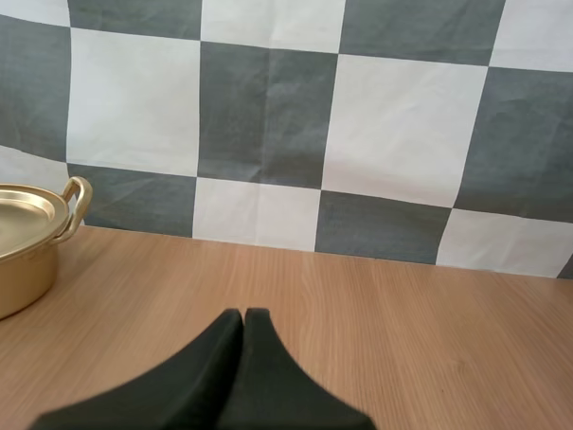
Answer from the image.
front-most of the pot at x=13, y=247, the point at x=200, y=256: The pot at x=13, y=247.
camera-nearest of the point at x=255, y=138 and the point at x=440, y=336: The point at x=440, y=336.
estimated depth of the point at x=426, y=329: 0.356 metres.
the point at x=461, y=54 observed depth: 0.387 metres.
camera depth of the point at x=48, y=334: 0.301 metres.
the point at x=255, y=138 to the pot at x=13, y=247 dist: 0.266 metres.
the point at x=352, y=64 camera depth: 0.408 metres.
